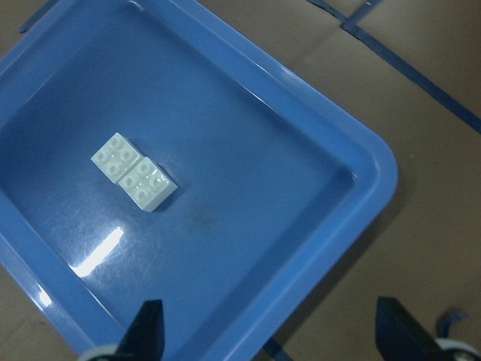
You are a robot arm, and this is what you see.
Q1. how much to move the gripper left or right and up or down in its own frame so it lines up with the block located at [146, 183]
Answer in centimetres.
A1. Move the gripper 9.1 cm left and 4.4 cm up.

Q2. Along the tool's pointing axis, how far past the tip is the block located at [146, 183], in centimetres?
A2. I'd say 13.0 cm.

